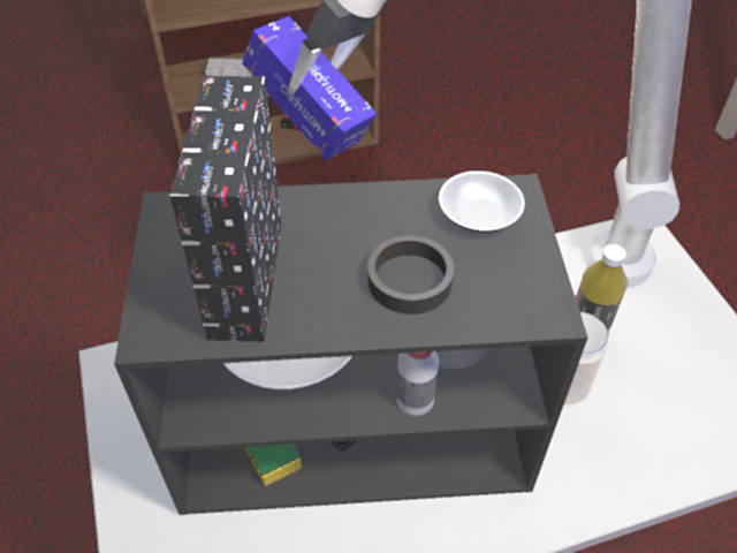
Camera-to-box located at (317, 93) range, in inches? 41.9 inches
Which is nearest the camera out of the bottle located at (417, 381) and the spot at pixel (252, 502)? the bottle located at (417, 381)
In this photo, does the spot at pixel (245, 188) lie less than 60 inches from the point the shot was taken from? Answer yes or no. yes
